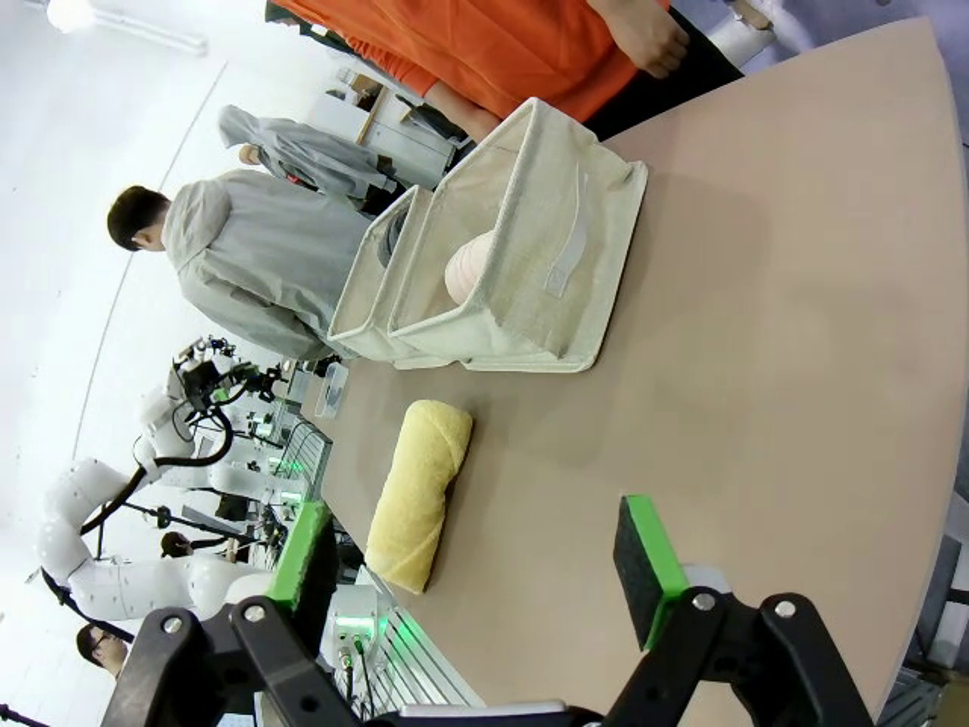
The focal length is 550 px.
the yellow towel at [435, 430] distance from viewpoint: 61 centimetres
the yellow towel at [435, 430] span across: 7 centimetres
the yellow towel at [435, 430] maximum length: 21 centimetres
